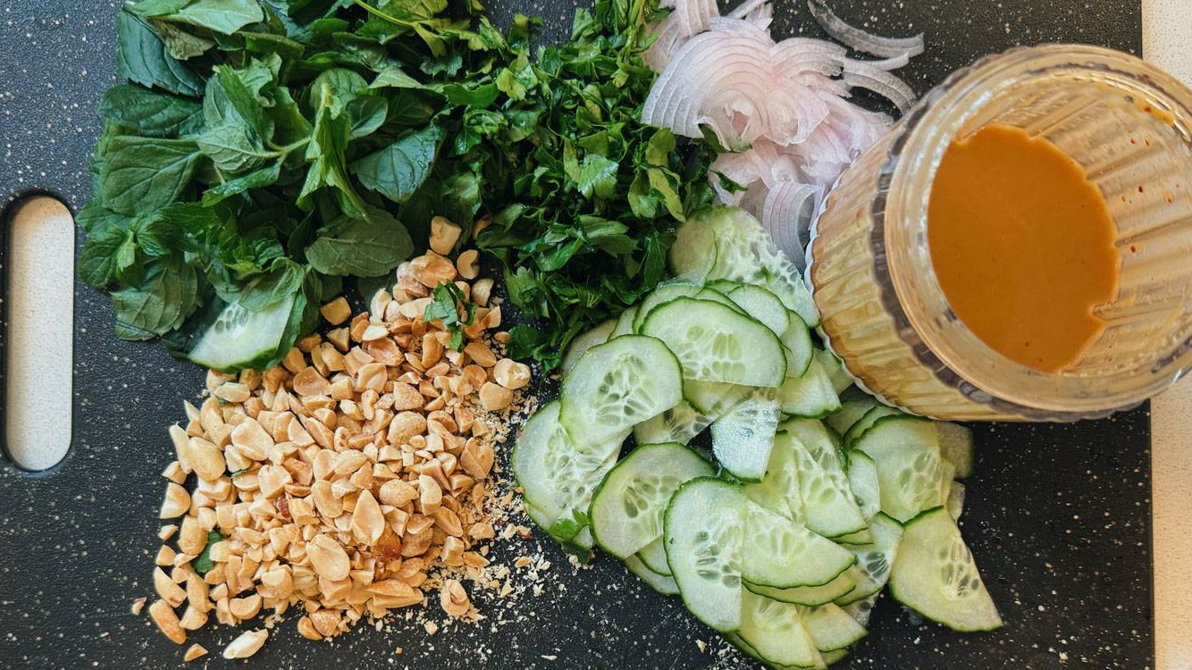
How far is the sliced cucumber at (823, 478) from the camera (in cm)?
29.7
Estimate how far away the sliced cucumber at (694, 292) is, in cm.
30.1
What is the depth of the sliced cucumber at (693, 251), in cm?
30.4
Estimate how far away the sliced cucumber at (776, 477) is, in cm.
29.9
